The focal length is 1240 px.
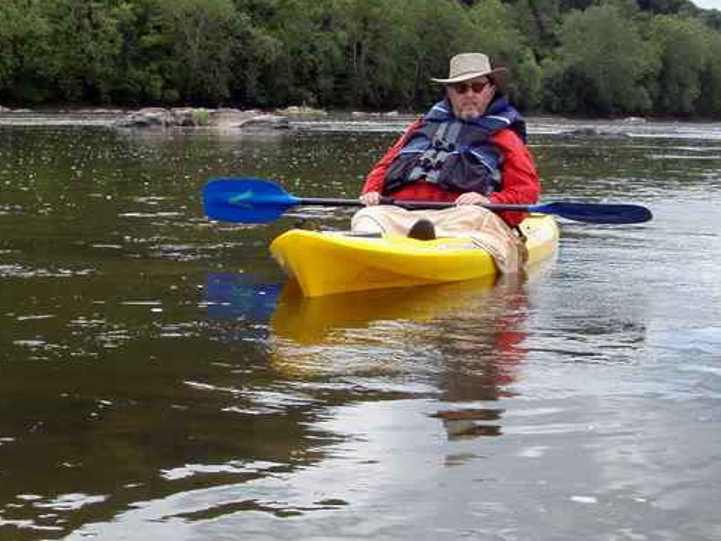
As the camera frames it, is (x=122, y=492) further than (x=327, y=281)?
No

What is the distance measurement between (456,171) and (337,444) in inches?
205

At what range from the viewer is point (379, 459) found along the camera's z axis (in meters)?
4.55

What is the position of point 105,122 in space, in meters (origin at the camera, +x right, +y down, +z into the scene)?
(-10.55, -6.10, 50.95)

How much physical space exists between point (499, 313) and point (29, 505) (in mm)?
4552

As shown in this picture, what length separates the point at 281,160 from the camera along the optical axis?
2571 centimetres

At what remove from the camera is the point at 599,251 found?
1180 cm

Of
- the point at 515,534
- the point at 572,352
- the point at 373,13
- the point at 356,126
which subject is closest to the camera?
the point at 515,534

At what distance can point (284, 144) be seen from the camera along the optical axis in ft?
113

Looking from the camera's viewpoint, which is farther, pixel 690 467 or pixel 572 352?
pixel 572 352

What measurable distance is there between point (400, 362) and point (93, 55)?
62.1 meters

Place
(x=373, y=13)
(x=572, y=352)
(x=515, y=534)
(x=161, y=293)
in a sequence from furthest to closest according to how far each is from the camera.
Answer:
(x=373, y=13)
(x=161, y=293)
(x=572, y=352)
(x=515, y=534)

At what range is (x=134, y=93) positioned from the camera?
6749cm

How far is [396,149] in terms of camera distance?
1019 centimetres

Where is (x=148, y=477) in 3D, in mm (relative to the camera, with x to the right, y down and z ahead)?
(-724, 704, 4221)

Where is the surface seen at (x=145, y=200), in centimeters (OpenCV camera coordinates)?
(-272, -89, 1561)

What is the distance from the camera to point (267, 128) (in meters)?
48.1

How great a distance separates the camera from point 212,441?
4712mm

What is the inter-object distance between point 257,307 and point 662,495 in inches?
163

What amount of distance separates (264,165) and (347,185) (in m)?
4.85

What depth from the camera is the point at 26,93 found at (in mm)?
64279

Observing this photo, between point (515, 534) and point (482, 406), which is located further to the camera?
point (482, 406)

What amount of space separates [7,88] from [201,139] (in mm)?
30925
